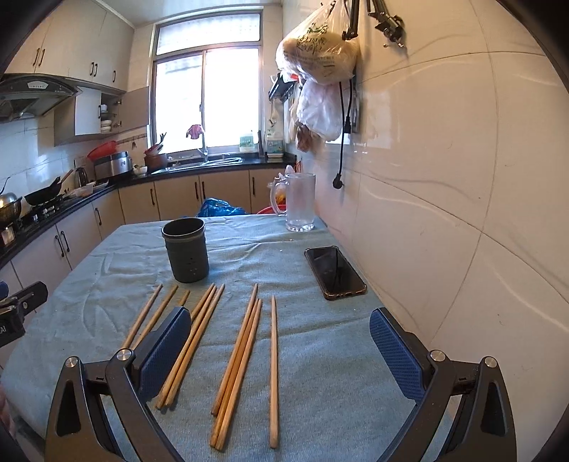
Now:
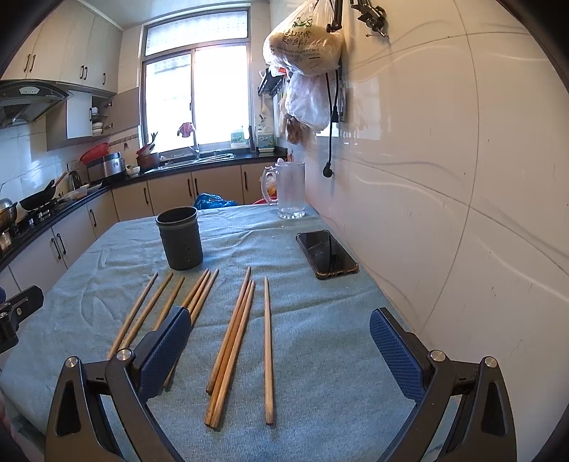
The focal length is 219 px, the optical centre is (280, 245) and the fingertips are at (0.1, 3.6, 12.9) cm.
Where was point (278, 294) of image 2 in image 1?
[285, 314]
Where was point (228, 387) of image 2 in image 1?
[234, 409]
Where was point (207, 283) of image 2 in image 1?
[212, 299]
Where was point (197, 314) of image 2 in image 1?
[202, 332]
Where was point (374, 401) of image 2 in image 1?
[375, 427]
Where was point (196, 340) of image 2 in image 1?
[201, 360]
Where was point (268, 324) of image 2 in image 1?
[275, 345]
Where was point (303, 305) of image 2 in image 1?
[310, 328]
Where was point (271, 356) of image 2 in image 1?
[277, 379]
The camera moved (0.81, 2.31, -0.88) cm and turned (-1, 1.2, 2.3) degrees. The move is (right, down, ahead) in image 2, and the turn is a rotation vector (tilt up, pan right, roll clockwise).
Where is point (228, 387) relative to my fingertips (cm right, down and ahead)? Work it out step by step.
Same point in image 1: (234, 409)
Lens distortion: too large to triangulate
Depth ~ 18.9 cm
Right of the camera ~ -5.4 cm
Down from the camera ~ 14.9 cm
From the fingertips = (right, down, depth) - fingertips = (-5.4, 14.9, 18.9) - (0.1, 3.6, 12.9) = (-5.5, 11.3, 6.0) cm
Between the fingers? no
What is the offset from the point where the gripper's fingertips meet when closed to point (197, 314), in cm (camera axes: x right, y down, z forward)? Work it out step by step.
Same point in image 1: (202, 332)
Lens distortion: too large to triangulate
Depth ~ 28.4 cm
Right of the camera ~ -11.8 cm
Down from the camera ~ 9.7 cm
From the fingertips = (right, down, depth) - fingertips = (-11.8, 9.7, 28.4) - (0.1, 3.6, 12.9) = (-11.9, 6.1, 15.5) cm
Between the fingers? no
